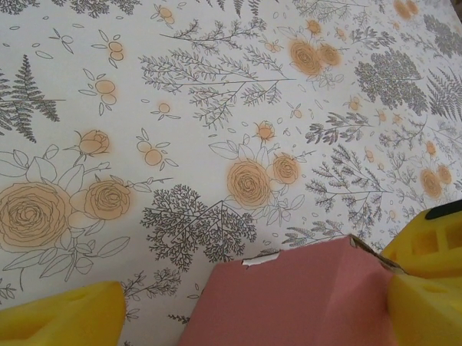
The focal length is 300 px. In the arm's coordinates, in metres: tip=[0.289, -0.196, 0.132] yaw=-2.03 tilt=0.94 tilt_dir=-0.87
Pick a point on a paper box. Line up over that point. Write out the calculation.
Paper box: pixel (308, 307)
Going straight down, the gripper lands at: (165, 298)
Offset right in the image ≈ 0.019 m
Offset up in the image ≈ -0.005 m
Image right, in the arm's axes = (cos(yaw), sin(yaw)) = (cos(-2.03), sin(-2.03)) = (-0.443, -0.896)
Image up, in the arm's axes = (-sin(yaw), cos(yaw)) = (0.896, -0.443)
Move = offset right × image right + offset up × image up = 0.019 × (-0.443, -0.896) + (-0.005) × (0.896, -0.443) = (-0.013, -0.015) m
Goal = tip + move = (0.289, -0.196) + (-0.013, -0.015) = (0.276, -0.211) m
Distance to move = √((-0.013)² + (-0.015)²) = 0.01985 m
Lined up already (within 0.02 m)? 0.01985 < 0.02, so yes
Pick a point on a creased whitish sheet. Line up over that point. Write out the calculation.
Creased whitish sheet: pixel (188, 134)
Going straight down, the gripper lands at: (165, 298)
Offset right in the image ≈ 0.005 m
Offset up in the image ≈ 0.120 m
Image right, in the arm's axes = (cos(yaw), sin(yaw)) = (cos(-2.03), sin(-2.03)) = (-0.443, -0.896)
Image up, in the arm's axes = (-sin(yaw), cos(yaw)) = (0.896, -0.443)
Move = offset right × image right + offset up × image up = 0.005 × (-0.443, -0.896) + 0.120 × (0.896, -0.443) = (0.105, -0.058) m
Goal = tip + move = (0.289, -0.196) + (0.105, -0.058) = (0.394, -0.254) m
Distance to move = √(0.105² + (-0.058)²) = 0.120 m
Lined up already (within 0.02 m)? 0.120 ≥ 0.02, so no
